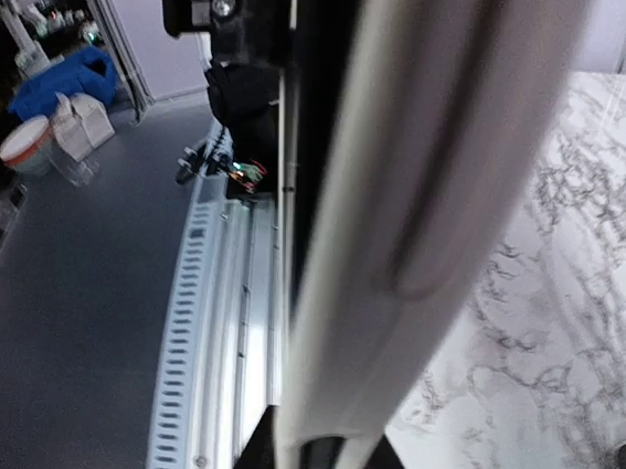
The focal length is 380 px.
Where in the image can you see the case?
(410, 243)

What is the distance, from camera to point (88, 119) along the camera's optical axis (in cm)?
57.1

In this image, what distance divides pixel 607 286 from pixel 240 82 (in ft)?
1.525

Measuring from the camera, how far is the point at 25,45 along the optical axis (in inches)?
32.89

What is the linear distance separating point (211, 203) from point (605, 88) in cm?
72.4

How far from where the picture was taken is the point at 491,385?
284 millimetres

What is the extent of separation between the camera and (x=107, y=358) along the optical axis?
1.146 ft

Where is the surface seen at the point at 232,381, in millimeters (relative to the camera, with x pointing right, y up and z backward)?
(-73, -133, -322)

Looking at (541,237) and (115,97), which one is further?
(115,97)

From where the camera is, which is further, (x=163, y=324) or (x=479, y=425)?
(x=163, y=324)

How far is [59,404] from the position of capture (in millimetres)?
318

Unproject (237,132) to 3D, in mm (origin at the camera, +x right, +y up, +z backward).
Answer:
(-98, 132, -478)

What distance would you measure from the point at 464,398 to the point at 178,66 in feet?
2.206

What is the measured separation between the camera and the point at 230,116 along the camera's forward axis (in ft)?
1.407

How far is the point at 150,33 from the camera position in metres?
0.563

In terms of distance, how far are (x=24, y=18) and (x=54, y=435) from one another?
112.0 cm

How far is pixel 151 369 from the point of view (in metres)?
0.337

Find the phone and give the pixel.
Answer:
(308, 98)
